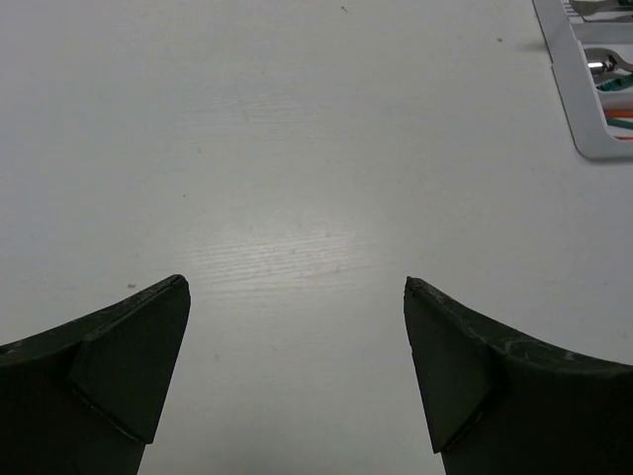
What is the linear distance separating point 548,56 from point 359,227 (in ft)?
1.143

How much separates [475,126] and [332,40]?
7.75 inches

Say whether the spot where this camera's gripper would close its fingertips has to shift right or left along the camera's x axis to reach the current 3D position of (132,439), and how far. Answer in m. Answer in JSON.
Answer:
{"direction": "left", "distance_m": 0.042}

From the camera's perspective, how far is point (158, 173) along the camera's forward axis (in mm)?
394

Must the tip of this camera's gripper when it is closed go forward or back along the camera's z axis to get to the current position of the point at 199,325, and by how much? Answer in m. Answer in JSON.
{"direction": "forward", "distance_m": 0.213}

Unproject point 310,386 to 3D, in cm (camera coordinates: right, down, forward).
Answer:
(0.1, 13.5, 36.0)

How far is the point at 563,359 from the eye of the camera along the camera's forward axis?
71mm

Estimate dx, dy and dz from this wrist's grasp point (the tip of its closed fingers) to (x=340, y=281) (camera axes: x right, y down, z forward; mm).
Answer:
(37, 23, 239)

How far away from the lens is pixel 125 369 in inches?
3.90

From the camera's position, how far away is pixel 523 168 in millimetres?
446

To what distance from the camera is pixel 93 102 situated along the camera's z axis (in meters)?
0.405

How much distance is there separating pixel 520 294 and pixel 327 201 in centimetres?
22.6

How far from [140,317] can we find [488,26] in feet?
1.834

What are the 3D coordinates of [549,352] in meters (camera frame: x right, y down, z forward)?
(0.048, 0.022, 0.077)

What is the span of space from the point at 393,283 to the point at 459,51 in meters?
0.307

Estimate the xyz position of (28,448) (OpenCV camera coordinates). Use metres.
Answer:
(-0.050, 0.037, 0.069)

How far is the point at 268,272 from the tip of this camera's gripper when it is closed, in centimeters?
23.6

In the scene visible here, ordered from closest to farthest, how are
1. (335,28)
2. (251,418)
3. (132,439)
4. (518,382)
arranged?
1. (518,382)
2. (132,439)
3. (251,418)
4. (335,28)

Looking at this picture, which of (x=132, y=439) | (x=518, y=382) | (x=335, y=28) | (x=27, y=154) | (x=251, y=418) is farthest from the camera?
(x=335, y=28)

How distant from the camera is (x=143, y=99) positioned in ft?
1.354

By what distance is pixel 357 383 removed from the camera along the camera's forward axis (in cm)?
36.6

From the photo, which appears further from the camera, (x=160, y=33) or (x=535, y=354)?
(x=160, y=33)

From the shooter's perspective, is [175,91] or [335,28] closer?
[175,91]

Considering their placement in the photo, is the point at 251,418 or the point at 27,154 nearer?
the point at 251,418

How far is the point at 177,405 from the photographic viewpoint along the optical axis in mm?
343

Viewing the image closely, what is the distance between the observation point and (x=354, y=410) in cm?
35.9

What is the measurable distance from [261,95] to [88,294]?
0.270 meters
